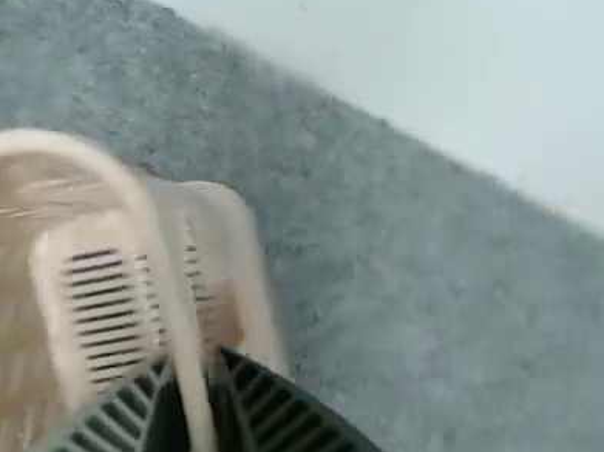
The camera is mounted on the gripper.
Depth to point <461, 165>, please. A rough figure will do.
33 cm

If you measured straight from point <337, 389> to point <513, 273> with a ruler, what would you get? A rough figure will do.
10 cm

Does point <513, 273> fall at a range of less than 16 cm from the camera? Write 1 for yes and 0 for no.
0

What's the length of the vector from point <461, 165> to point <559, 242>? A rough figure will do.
6 cm

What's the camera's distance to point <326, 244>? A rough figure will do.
30 cm

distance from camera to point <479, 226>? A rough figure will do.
32 cm

